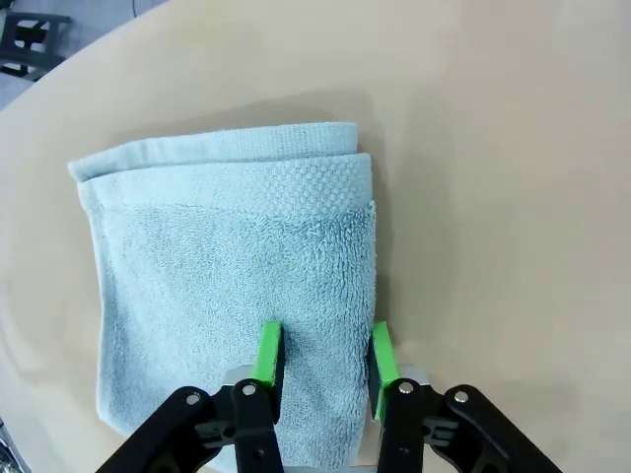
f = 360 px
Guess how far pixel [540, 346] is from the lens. about 135 mm
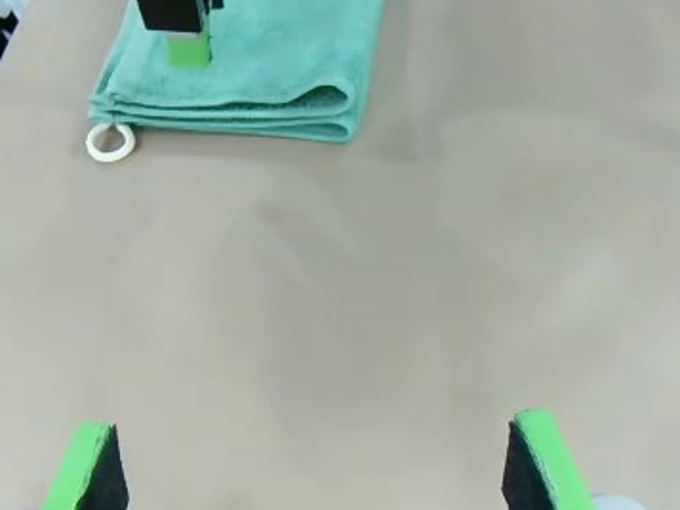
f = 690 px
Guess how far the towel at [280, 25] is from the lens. about 453 mm
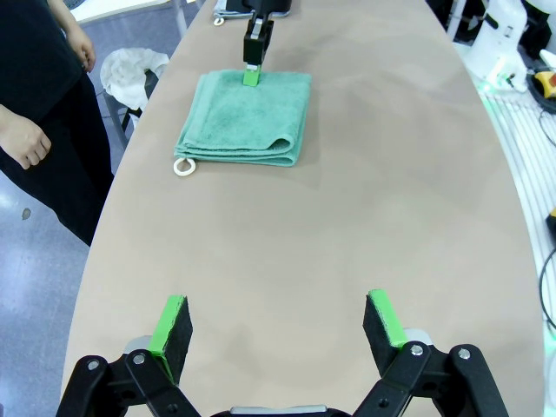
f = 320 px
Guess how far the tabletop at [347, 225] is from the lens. about 368 mm
